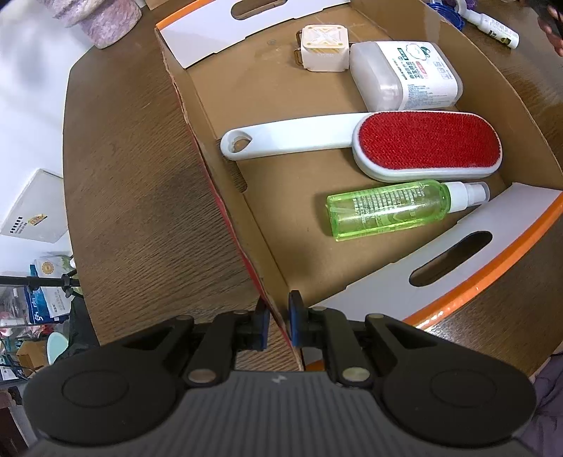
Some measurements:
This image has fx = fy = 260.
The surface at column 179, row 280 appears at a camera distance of 217 millimetres.
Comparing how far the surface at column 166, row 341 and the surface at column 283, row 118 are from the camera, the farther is the surface at column 283, row 118.
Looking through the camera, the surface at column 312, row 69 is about 213 millimetres away.
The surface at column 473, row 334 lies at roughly 164 millimetres from the camera.
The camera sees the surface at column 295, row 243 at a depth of 201 millimetres.
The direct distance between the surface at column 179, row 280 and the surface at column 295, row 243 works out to 107 millimetres.
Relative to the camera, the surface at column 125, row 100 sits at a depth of 267 millimetres.
